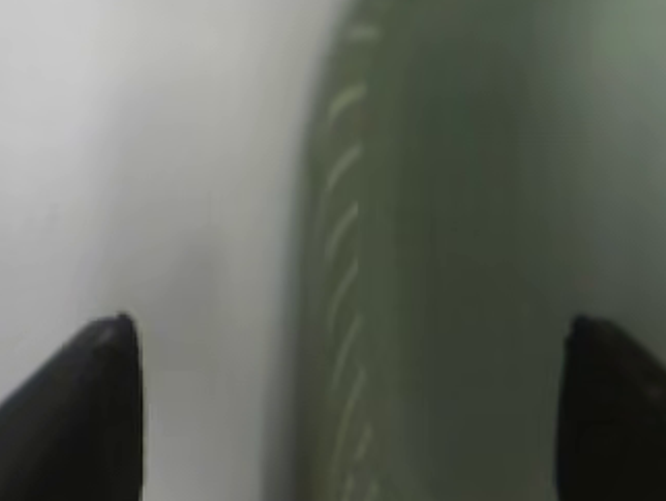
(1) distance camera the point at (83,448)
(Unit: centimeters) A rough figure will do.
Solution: 10 centimeters
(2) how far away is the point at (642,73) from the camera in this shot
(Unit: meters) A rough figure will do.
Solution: 0.20 meters
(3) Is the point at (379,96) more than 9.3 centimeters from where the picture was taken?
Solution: Yes
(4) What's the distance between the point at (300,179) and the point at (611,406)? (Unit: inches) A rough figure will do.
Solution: 4 inches
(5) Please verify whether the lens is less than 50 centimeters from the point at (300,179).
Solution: Yes
